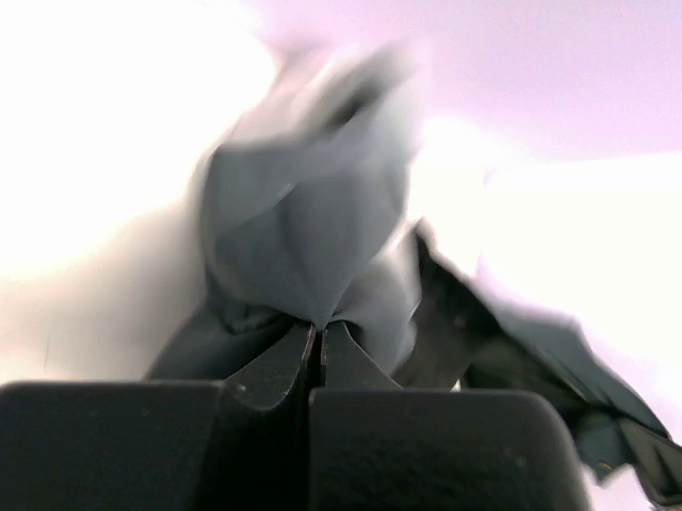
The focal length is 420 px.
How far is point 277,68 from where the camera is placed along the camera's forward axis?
0.46m

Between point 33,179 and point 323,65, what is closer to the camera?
point 33,179

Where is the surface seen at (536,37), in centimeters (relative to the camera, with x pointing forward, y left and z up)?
(38.4, -18.4, 20.5)

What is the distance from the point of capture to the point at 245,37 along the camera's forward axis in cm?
42.6

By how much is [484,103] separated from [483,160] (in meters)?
0.26

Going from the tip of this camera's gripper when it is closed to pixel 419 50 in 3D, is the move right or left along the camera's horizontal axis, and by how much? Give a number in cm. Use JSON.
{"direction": "right", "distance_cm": 8.8}

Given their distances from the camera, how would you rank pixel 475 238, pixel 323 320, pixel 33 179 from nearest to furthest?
pixel 323 320 → pixel 33 179 → pixel 475 238

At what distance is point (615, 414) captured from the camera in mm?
427

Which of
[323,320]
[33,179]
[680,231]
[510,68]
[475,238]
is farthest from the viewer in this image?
[475,238]

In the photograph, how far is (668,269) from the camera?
0.65 metres

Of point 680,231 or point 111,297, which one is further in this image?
point 680,231

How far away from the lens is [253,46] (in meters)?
0.43

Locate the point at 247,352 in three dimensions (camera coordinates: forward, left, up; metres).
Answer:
(0.131, 0.029, -0.030)

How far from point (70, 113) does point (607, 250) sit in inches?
30.52

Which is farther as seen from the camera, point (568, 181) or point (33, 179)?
point (568, 181)

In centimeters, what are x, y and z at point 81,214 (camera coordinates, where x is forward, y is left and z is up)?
(32.5, 20.3, 3.4)

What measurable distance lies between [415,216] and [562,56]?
29.5cm

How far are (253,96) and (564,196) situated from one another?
59.5 centimetres

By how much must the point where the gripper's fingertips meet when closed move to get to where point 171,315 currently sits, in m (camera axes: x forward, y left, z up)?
(0.232, 0.149, -0.035)

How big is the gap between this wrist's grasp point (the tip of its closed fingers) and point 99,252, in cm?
26.6

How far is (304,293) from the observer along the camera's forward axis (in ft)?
0.41

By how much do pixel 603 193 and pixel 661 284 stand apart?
174mm

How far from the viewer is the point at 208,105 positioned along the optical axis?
1.312 ft

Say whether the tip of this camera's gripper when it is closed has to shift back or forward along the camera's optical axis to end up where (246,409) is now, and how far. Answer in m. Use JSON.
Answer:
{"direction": "back", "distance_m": 0.108}

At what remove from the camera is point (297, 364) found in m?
0.09

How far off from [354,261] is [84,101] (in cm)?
30.2

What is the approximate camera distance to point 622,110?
51.7cm
